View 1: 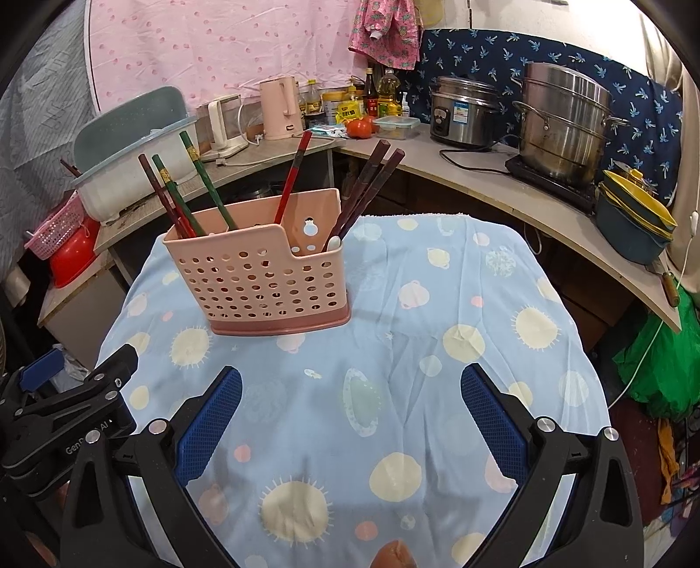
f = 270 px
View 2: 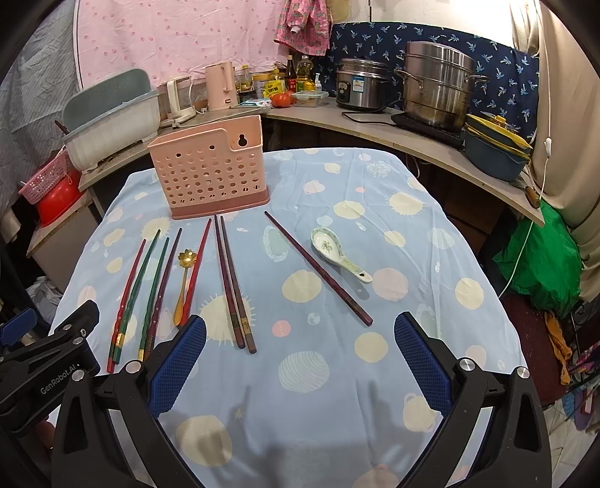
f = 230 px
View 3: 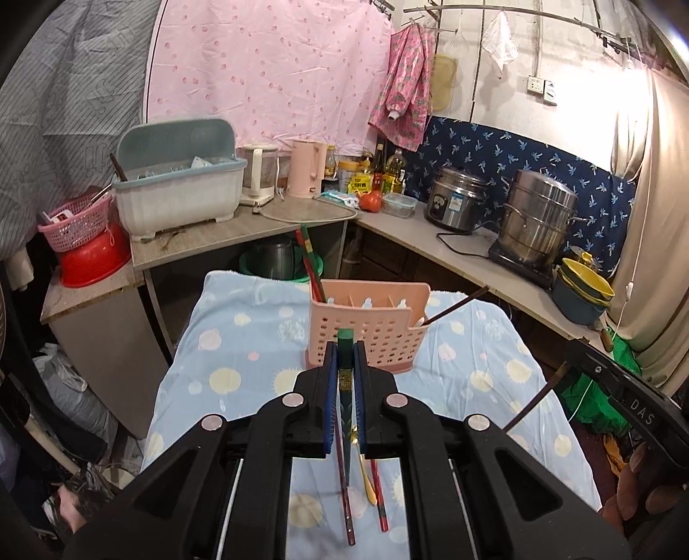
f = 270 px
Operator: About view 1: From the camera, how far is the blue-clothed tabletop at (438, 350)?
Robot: 288 mm, roughly.
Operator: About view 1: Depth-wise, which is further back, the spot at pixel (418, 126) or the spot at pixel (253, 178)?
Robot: It would be the spot at pixel (418, 126).
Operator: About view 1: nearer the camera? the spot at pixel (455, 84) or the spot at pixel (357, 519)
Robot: The spot at pixel (357, 519).
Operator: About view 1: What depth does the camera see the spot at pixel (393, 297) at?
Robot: About 350 mm.
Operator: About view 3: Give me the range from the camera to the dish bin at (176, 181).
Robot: Around 550 mm.
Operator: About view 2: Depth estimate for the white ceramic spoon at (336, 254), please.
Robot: It's about 304 mm away.
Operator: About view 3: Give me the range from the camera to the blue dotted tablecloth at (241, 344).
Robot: The depth is 433 mm.
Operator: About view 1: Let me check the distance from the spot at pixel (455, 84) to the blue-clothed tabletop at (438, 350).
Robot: It comes to 872 mm.
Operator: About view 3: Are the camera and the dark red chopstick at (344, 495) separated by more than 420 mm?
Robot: Nope.
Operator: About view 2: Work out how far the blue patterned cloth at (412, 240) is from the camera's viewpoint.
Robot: I'd say 315 mm.
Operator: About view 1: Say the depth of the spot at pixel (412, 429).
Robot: I'd estimate 230 mm.
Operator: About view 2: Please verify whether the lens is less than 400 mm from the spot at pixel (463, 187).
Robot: Nope.
